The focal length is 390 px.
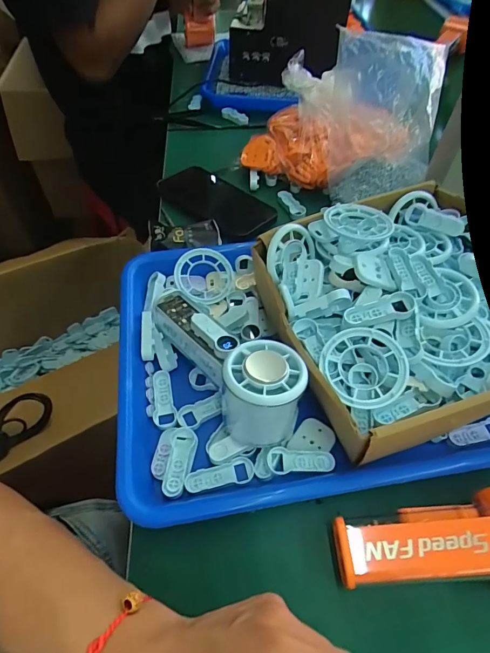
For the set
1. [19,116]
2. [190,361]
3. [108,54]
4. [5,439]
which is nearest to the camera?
[190,361]

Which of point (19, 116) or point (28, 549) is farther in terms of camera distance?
point (19, 116)

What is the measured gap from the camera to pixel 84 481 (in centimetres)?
55.1

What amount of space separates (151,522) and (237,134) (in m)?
0.517

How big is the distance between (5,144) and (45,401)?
94.9 centimetres

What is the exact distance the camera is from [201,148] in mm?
618

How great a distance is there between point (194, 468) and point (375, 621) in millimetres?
150

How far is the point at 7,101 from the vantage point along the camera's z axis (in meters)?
1.001

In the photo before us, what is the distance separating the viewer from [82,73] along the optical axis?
715 millimetres

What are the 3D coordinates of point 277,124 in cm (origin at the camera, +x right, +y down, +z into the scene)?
(4.1, -25.6, 49.4)

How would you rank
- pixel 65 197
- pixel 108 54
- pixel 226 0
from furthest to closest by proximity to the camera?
1. pixel 65 197
2. pixel 226 0
3. pixel 108 54

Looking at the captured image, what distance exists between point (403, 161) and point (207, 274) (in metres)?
0.270

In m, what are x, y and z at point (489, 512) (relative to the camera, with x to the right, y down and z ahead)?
(0.153, 0.117, 0.244)

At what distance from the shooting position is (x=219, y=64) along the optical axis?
686 millimetres

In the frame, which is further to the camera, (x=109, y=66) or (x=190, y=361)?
(x=109, y=66)

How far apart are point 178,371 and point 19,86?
100.0 centimetres

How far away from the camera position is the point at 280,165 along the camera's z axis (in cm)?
47.4

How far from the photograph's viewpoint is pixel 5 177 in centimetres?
117.3

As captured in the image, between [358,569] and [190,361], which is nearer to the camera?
[358,569]

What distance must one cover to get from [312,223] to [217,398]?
0.167m

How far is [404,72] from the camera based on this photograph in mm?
371

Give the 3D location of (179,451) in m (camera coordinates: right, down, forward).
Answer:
(-0.049, 0.095, 0.295)

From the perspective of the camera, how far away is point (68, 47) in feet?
2.203
